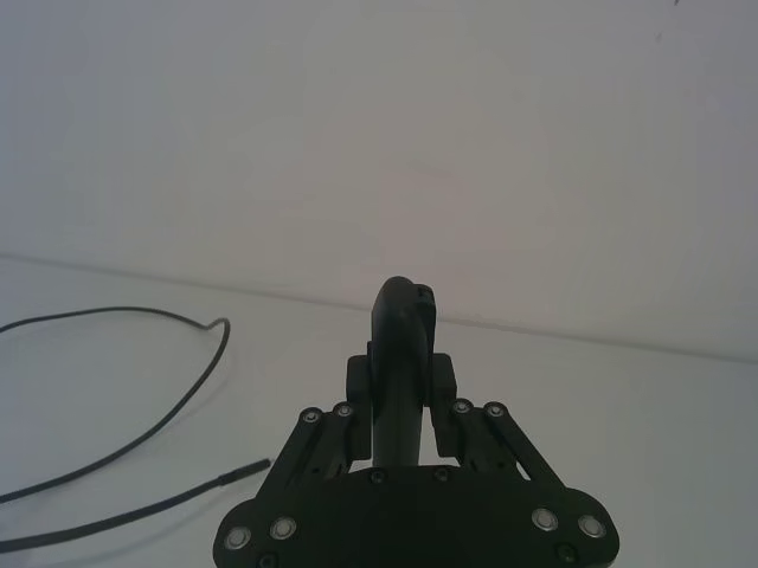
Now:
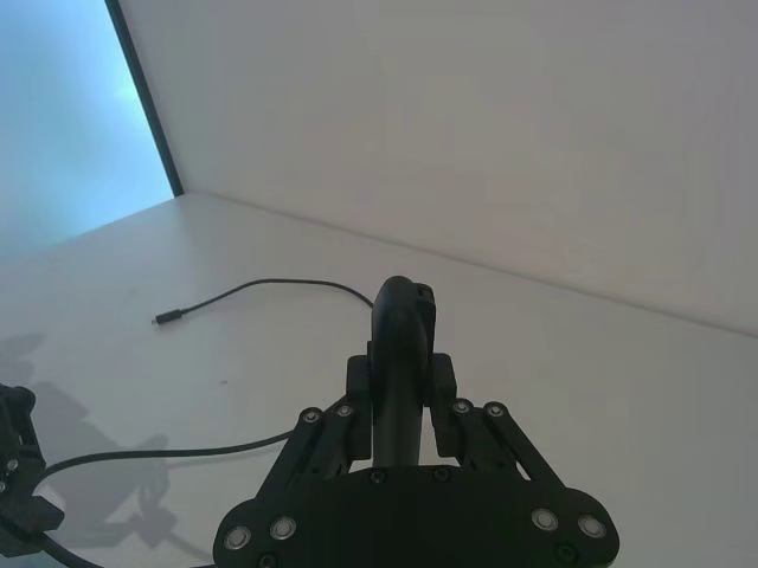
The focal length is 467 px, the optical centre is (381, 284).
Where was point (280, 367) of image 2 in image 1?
[33, 438]
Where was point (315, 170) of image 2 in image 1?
[91, 204]
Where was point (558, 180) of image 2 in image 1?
[361, 201]
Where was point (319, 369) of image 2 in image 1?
[94, 431]
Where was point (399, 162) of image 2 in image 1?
[194, 190]
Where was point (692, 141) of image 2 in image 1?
[471, 160]
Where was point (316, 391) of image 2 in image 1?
[89, 458]
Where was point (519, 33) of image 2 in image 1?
[311, 55]
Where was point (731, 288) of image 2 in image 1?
[517, 293]
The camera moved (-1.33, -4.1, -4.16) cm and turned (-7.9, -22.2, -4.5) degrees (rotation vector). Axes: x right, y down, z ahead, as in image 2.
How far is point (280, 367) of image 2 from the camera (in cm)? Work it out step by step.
Match in image 1: (33, 438)
Lens distortion: small
Without the rotation = (33, 438) rotated by (7.9, 22.2, 4.5) degrees = (260, 333)
Shift in y = 333 − 367 = -34 px
Pixels from centre = 333 − 284 = 49 px
Depth = (focal length × move down − pixels from centre × move ahead) ÷ shift = (467 × (-4.1) − 49 × (-4.16)) ÷ (-34) = (-1914.7 − (-203.84)) ÷ (-34) = -1710.86 ÷ (-34) = 50.3 cm
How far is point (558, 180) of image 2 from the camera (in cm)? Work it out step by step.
Match in image 1: (361, 201)
Lens distortion: small
Without the rotation = (361, 201) rotated by (7.9, 22.2, 4.5) degrees = (562, 130)
Shift in y = 130 − 180 = -50 px
Pixels from centre = 130 − 284 = -154 px
Depth = (focal length × move down − pixels from centre × move ahead) ÷ shift = (467 × (-4.1) − (-154) × (-4.16)) ÷ (-50) = (-1914.7 − 640.64) ÷ (-50) = -2555.34 ÷ (-50) = 51.1 cm
